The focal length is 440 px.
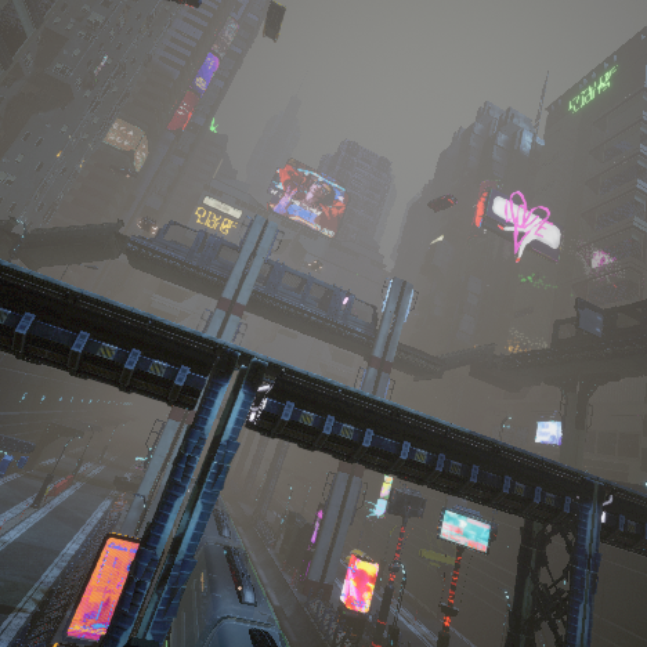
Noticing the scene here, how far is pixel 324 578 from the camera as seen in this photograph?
116 feet

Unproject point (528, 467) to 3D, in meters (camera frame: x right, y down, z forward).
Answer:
(7.16, 4.96, 15.24)

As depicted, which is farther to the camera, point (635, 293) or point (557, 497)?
point (635, 293)

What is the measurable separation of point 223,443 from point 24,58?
65.4 metres

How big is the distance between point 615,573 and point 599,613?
275cm

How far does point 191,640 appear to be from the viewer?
18.3 m

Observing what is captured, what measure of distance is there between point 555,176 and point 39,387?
78.6 m

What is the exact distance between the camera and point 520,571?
17661 mm

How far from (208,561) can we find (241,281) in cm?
2139

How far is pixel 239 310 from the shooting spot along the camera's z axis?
37.0 meters

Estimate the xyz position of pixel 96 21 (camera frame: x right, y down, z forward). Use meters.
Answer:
(-29.71, -39.90, 57.83)

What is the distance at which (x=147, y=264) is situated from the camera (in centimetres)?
3854

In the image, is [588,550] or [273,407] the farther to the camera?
[588,550]

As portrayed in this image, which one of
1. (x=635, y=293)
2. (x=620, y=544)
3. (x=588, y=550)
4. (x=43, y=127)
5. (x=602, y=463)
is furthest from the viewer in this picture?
(x=43, y=127)

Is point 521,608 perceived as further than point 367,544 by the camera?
No

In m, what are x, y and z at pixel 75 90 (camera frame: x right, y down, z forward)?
(-31.57, -30.05, 57.17)

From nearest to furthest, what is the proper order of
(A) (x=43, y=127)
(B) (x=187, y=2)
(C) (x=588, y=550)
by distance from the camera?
(C) (x=588, y=550) < (B) (x=187, y=2) < (A) (x=43, y=127)

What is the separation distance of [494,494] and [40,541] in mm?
29291

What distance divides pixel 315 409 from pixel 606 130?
75267mm

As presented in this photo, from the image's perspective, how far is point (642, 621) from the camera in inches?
981

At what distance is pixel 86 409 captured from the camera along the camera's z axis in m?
68.1

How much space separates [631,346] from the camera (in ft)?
104

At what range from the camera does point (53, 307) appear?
1196 centimetres
